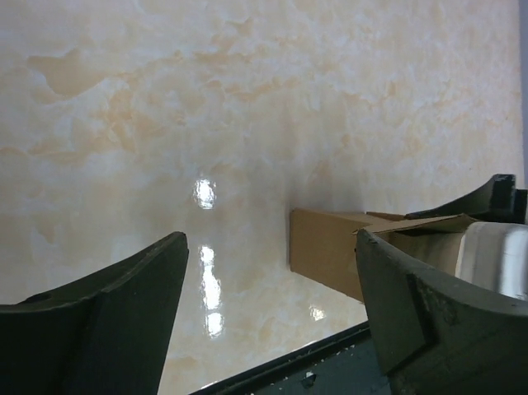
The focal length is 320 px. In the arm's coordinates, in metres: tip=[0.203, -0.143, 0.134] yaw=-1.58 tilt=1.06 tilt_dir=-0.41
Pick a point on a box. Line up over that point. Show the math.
Box: pixel (326, 248)
Where the gripper would land: (181, 230)
Error right in the image ≈ 0.105 m
Error up in the image ≈ -0.015 m
Image right, in the arm's axes = (cos(yaw), sin(yaw)) = (cos(-1.58), sin(-1.58)) = (-0.009, -1.000)
Image up, in the arm's axes = (-sin(yaw), cos(yaw)) = (1.000, -0.009)
Move = error right × image right + error up × image up = 0.105 × (-0.009, -1.000) + (-0.015) × (1.000, -0.009) = (-0.016, -0.105) m
New position = tip + move = (0.203, -0.143) + (-0.016, -0.105) = (0.187, -0.248) m
Length of the move = √((-0.016)² + (-0.105)²) = 0.106 m
Lined up before the move (within 0.02 m)? 0.106 ≥ 0.02, so no
